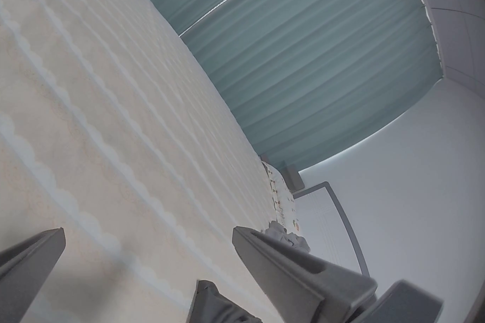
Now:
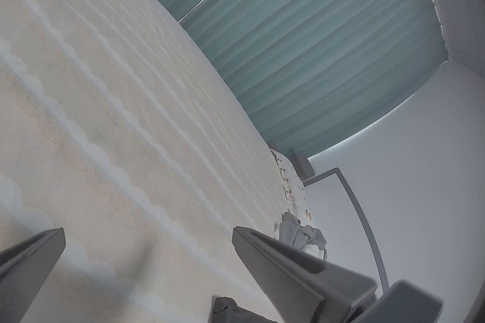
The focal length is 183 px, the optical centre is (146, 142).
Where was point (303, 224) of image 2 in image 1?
[288, 232]
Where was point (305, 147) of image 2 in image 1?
[297, 160]
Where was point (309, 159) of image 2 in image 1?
[300, 173]
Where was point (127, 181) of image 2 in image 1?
[132, 176]
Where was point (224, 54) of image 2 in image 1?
[222, 68]
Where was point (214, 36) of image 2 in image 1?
[213, 51]
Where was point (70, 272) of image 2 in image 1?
[88, 240]
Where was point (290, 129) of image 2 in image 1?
[283, 143]
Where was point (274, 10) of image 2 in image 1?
[271, 28]
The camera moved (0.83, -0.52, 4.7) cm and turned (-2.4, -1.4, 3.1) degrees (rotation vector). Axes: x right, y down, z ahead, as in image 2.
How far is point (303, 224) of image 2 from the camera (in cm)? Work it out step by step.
In image 1: (288, 232)
Lens distortion: too large to triangulate
Depth ≈ 69.2 cm
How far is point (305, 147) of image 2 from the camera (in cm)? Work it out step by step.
In image 1: (297, 160)
Lens distortion: too large to triangulate
Depth ≈ 140.1 cm
